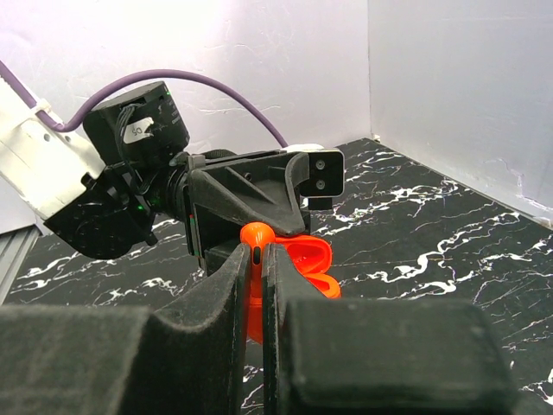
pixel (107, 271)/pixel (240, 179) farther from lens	Pixel (107, 271)
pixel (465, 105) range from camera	54.0 centimeters
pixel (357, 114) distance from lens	77.6 centimeters
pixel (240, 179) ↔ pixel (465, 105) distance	48.5 centimeters
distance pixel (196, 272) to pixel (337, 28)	54.7 centimeters
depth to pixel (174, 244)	53.1 centimeters
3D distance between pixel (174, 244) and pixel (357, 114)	50.2 centimeters
